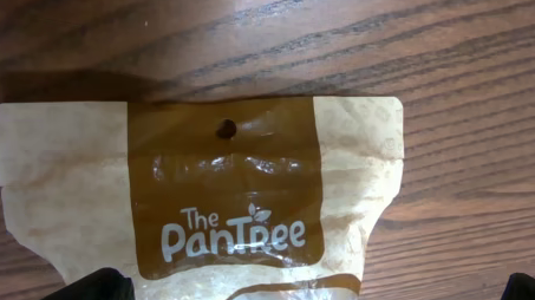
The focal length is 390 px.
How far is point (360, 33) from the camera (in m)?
0.154
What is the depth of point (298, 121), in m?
0.151
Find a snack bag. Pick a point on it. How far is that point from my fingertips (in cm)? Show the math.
Where the fingertips would meet: pixel (306, 291), depth ~ 9.5 cm
Snack bag: pixel (220, 197), depth ~ 13.8 cm
Ahead = object depth - fingertip depth = 13.8 - 9.5 = 4.3 cm
Right of the fingertips ~ -3.1 cm
Down from the fingertips ~ -1.9 cm
Total distance = sqrt(ahead**2 + right**2 + down**2) = sqrt(4.3**2 + (-3.1)**2 + (-1.9)**2) = 5.6 cm
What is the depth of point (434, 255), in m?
0.217
